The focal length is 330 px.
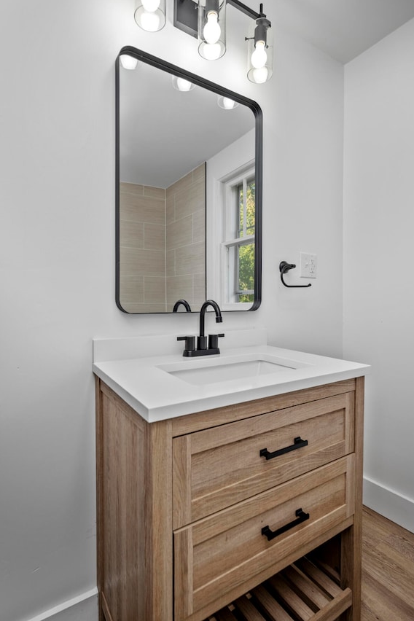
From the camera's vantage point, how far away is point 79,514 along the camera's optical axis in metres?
1.07

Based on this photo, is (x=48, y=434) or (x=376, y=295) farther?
(x=376, y=295)

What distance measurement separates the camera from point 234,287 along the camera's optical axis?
1.43 m

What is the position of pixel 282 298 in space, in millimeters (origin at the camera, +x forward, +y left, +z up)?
(1599, -363, 57)

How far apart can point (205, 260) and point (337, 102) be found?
1.30 meters

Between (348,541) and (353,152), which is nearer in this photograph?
(348,541)

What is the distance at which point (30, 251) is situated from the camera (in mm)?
1002

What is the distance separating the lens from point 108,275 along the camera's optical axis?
1135 millimetres

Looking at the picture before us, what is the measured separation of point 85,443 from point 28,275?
1.88ft

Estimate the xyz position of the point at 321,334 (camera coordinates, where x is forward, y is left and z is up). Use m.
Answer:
(1.77, -0.61, -0.13)

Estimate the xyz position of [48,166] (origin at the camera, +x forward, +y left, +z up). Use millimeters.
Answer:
(1029, 492, 446)

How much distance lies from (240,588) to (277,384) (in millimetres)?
514

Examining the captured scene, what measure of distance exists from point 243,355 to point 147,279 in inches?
18.1

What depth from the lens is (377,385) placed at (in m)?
1.73

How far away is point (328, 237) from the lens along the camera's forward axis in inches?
71.4

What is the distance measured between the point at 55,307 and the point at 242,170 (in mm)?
967

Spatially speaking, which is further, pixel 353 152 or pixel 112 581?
pixel 353 152

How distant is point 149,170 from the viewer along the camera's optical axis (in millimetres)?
1217

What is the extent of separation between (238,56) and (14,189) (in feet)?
3.67

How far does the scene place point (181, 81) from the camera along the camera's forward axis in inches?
50.8

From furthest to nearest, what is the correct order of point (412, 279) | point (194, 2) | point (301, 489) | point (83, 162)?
point (412, 279)
point (194, 2)
point (83, 162)
point (301, 489)

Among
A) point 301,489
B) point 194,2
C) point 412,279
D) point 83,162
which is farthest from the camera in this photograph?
point 412,279

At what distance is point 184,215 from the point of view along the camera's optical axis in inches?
50.7
